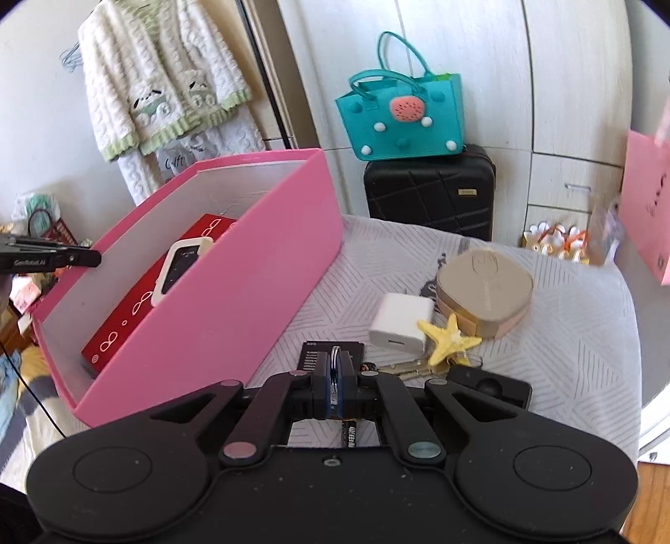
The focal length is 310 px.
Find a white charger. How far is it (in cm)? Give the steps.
Location: (399, 320)
Opposite edges: (394, 349), (407, 294)
Apparent size = sqrt((407 - 394)**2 + (349 - 294)**2) = 57 px
True size ~ 4.4 cm
Distance = focal length * true size / apparent size = 310 * 4.4 / 57 = 23.9 cm
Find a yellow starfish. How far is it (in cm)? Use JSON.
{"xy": [450, 337], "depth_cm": 20.6}
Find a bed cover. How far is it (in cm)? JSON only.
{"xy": [565, 334], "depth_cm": 19.8}
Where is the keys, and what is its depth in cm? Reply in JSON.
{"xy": [408, 368], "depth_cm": 21.9}
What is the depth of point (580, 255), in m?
0.770
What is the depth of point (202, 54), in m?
0.801
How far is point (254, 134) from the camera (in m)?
1.138
